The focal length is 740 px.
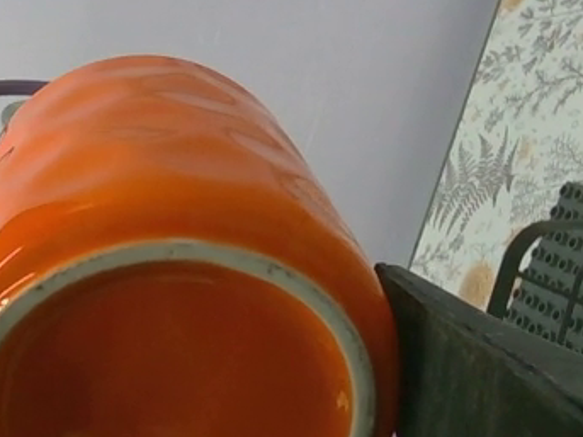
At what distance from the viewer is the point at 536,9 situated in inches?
27.93

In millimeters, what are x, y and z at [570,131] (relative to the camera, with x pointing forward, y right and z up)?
(598, 207, 66)

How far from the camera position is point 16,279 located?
0.345ft

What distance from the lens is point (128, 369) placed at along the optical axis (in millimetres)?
121

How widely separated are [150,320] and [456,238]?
60.0cm

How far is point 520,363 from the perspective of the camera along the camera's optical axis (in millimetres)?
100

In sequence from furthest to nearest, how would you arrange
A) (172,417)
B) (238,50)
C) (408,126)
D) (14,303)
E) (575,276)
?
(408,126) → (238,50) → (575,276) → (172,417) → (14,303)

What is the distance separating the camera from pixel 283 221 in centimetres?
11.4

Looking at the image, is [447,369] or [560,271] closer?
[447,369]

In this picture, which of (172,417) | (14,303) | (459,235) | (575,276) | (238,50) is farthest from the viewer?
(238,50)

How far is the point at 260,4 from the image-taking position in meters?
0.800

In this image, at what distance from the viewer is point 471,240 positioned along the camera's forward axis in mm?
670

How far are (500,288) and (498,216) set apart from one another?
72mm

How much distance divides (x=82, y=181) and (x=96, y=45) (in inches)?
26.82

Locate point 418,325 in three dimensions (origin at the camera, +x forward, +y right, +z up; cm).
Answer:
(12.8, 2.0, -1.8)

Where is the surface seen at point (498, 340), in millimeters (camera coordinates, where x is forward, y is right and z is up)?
(108, 28, -17)

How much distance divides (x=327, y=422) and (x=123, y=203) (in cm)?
5.1

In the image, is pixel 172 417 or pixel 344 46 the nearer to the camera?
pixel 172 417

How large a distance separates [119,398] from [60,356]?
0.014 m

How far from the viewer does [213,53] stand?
786mm

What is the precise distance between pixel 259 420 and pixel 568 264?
1.443ft

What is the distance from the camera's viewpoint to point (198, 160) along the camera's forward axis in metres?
0.118

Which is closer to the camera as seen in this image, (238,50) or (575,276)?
(575,276)
